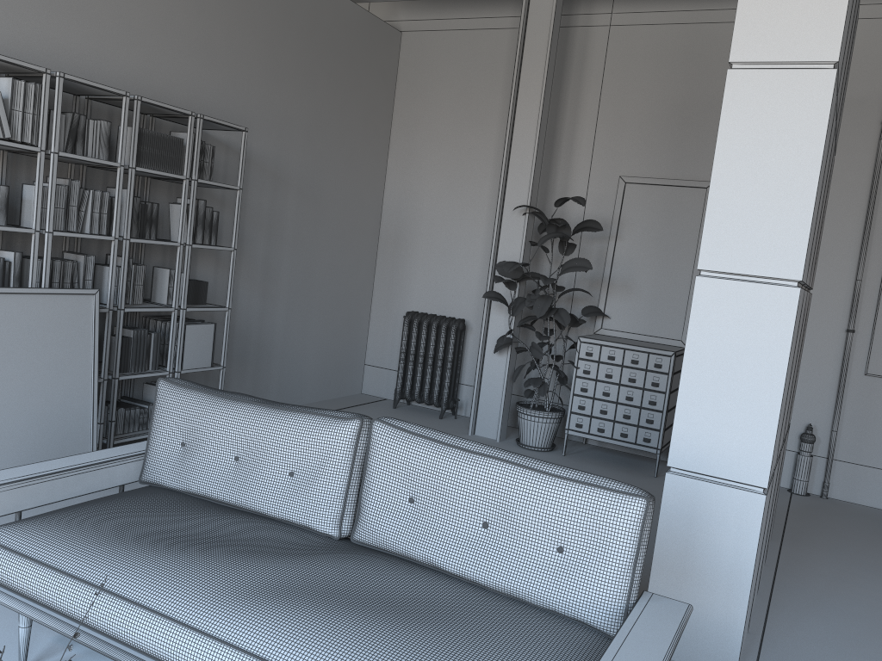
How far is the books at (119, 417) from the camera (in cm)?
492.4
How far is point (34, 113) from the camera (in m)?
4.06
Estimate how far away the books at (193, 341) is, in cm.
531.2
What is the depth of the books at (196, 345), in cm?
524.3
